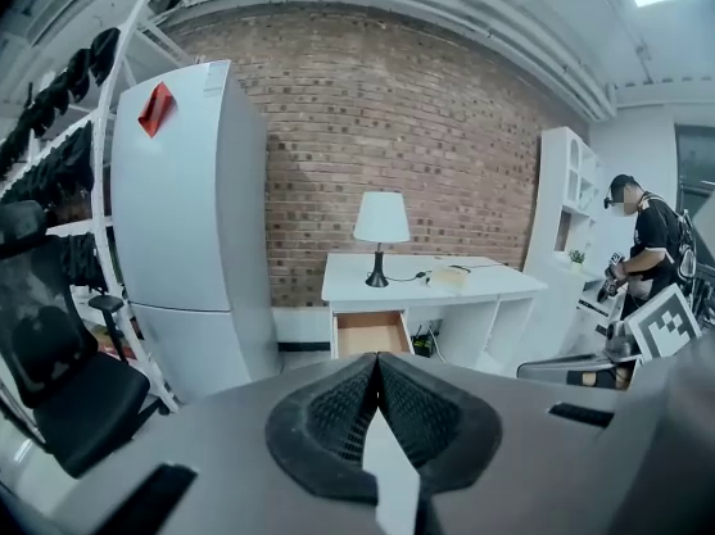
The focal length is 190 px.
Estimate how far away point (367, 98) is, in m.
0.97
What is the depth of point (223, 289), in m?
0.56
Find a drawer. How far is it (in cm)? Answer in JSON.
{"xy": [356, 331], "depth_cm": 83.6}
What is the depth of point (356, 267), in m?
0.99
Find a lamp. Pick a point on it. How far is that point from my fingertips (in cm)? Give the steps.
Where the fingertips would meet: at (384, 351), depth ≈ 11.0 cm
Lamp: at (381, 220), depth ≈ 65.0 cm
Ahead = object depth − fingertip depth = 65.0 − 11.0 = 54.0 cm
Right of the fingertips ≈ 2.8 cm
Down from the fingertips ≈ -19.9 cm
Distance = √(ahead² + right² + down²) = √(54.0² + 2.8² + (-19.9)²) = 57.6 cm
